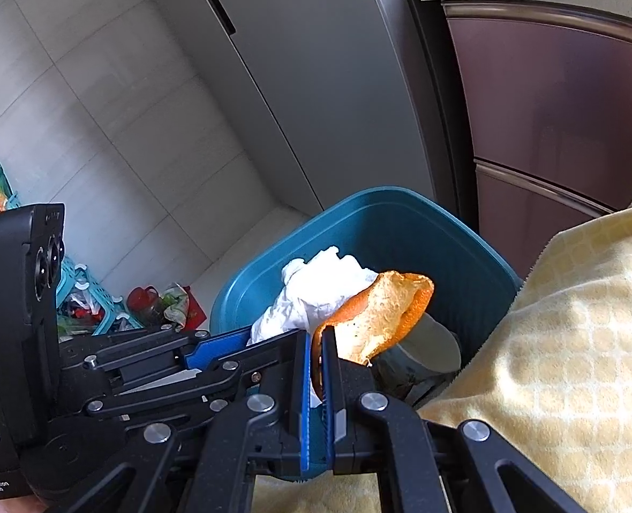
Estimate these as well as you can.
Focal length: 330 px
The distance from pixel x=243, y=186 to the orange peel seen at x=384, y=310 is 139 centimeters.
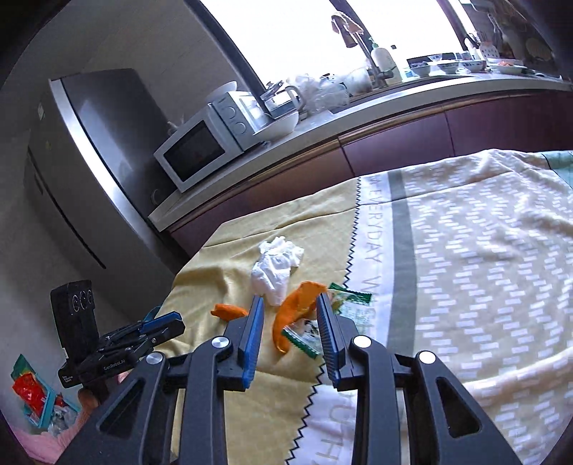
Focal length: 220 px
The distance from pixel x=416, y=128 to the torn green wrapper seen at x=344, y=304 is 55 centimeters.
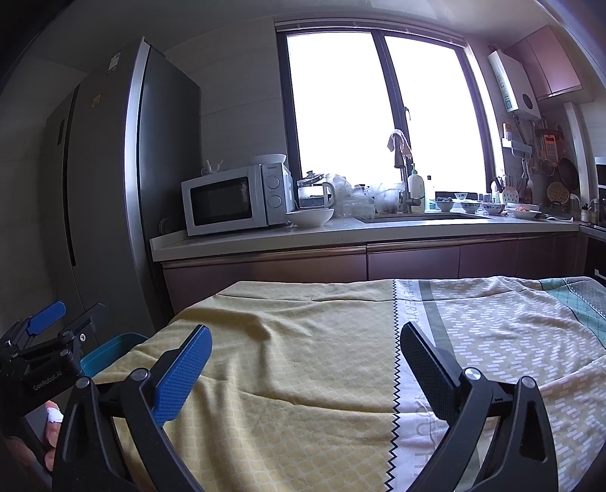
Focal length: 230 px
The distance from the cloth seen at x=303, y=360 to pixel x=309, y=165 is 123 centimeters.
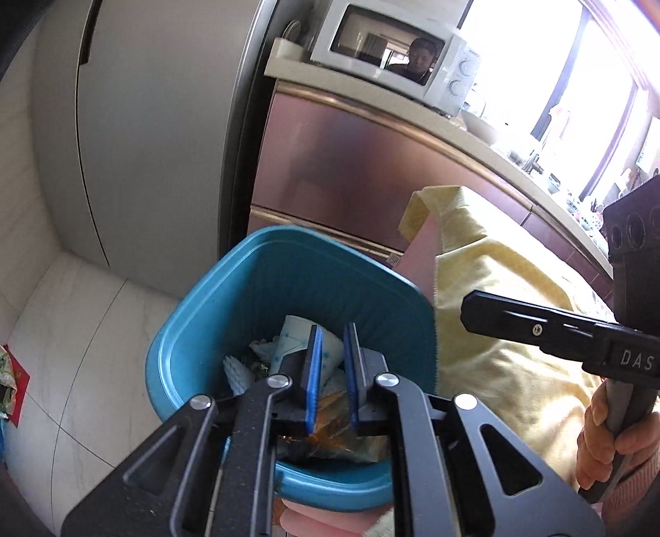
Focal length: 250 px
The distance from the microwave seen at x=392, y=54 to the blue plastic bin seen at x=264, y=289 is 66 centimeters.
